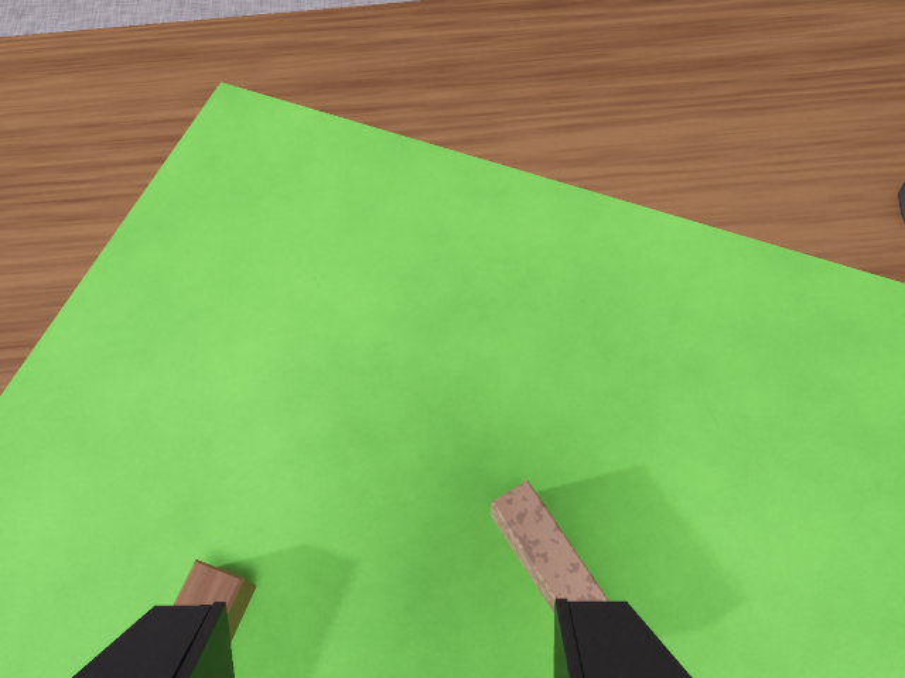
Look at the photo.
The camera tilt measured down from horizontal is 63°.
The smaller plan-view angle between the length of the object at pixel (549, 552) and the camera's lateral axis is 59°.
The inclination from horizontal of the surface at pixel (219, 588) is 0°.
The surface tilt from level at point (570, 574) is 0°.
